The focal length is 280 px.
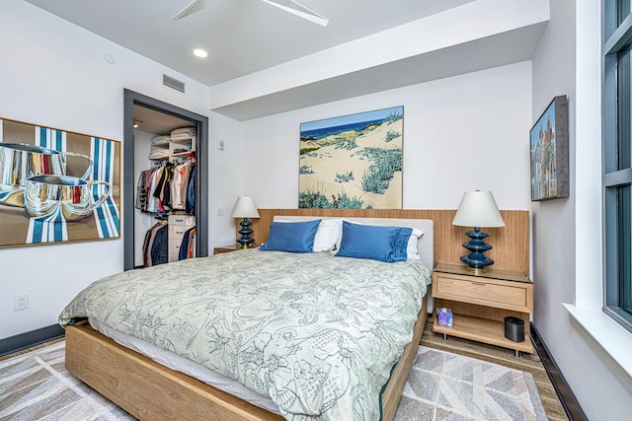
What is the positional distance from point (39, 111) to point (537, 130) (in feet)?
13.0

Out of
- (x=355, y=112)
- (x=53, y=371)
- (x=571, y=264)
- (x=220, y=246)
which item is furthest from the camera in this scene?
(x=220, y=246)

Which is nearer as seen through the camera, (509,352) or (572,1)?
(572,1)

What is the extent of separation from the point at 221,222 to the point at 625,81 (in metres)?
3.89

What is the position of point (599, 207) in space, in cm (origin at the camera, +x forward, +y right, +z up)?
(137, 141, 1)

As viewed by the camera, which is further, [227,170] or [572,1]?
[227,170]

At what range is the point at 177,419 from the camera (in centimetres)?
118

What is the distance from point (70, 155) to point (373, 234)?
2.78m

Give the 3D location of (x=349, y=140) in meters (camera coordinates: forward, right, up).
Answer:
(3.26, 0.39, 0.83)

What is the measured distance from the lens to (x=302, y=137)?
3602 mm

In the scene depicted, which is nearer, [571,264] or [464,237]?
[571,264]

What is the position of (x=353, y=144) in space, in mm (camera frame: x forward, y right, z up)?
(3234, 432, 773)

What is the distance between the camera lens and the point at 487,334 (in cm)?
220

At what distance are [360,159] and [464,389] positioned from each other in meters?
2.29

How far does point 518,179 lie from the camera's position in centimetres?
249

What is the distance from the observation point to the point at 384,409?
3.78 ft

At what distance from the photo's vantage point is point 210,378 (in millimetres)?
1134

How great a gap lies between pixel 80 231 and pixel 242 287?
6.50ft

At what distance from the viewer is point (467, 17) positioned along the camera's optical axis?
218cm

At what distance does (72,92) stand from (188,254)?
7.53 feet

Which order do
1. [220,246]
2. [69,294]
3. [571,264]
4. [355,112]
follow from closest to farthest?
[571,264] < [69,294] < [355,112] < [220,246]

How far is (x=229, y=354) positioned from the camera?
3.42 ft

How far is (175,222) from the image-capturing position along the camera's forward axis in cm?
428
